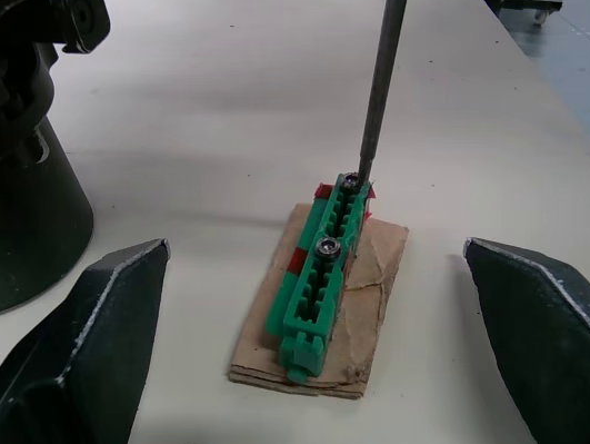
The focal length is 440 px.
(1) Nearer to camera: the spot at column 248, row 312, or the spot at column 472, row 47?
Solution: The spot at column 248, row 312
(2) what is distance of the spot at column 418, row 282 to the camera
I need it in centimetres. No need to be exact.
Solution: About 10 cm
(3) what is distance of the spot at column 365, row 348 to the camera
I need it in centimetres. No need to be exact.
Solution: About 9 cm
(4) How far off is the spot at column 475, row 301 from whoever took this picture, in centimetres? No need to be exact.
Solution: About 10 cm
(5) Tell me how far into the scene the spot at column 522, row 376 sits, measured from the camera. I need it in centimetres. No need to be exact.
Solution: About 8 cm
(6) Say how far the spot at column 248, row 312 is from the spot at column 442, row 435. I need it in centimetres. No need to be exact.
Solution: About 4 cm
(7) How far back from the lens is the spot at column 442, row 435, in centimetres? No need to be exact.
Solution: About 8 cm
